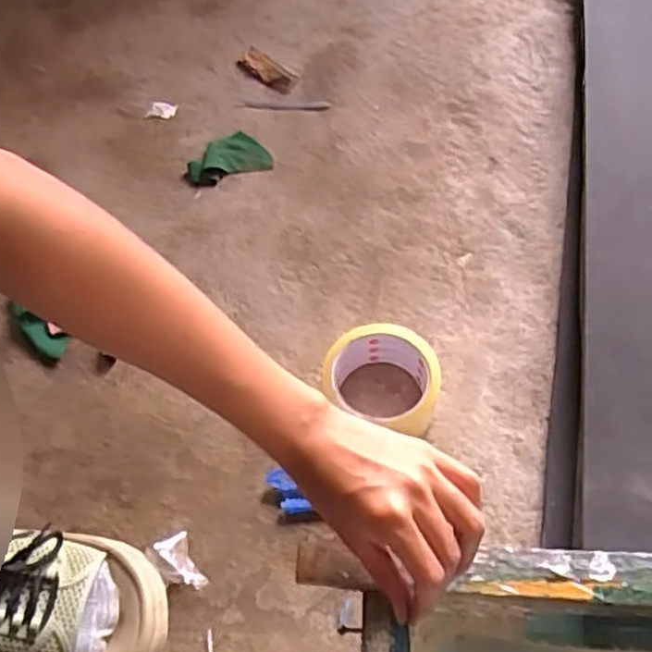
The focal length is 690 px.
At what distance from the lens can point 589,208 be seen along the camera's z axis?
0.620m

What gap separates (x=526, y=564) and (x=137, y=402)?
1.153ft

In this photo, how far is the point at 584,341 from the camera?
54.3 cm

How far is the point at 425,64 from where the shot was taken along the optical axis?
0.817 meters

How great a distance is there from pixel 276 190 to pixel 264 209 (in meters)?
0.028

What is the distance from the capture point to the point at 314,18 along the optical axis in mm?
849

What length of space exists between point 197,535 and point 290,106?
0.488 meters

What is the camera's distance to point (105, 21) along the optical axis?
90.8cm

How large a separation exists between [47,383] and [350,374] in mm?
275

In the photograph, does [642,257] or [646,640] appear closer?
[646,640]

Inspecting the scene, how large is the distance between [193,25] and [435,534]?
755 mm

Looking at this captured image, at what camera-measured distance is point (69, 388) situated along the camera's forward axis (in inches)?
24.42

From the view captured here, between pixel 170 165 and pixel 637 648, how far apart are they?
62.3 cm

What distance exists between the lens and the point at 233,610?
518 millimetres

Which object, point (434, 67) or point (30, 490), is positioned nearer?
point (30, 490)

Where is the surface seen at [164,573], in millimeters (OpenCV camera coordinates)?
(-122, 187, 525)

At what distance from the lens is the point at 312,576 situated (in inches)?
16.72

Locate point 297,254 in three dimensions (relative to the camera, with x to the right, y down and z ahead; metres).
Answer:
(-0.029, -0.072, 0.686)

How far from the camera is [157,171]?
2.503ft

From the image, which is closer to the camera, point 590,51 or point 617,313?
point 617,313

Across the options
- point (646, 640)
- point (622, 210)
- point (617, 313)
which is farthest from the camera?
point (622, 210)

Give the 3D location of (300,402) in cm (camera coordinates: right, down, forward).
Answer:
(-1.5, 4.4, 39.2)

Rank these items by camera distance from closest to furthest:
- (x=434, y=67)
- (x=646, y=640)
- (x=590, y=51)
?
1. (x=646, y=640)
2. (x=590, y=51)
3. (x=434, y=67)
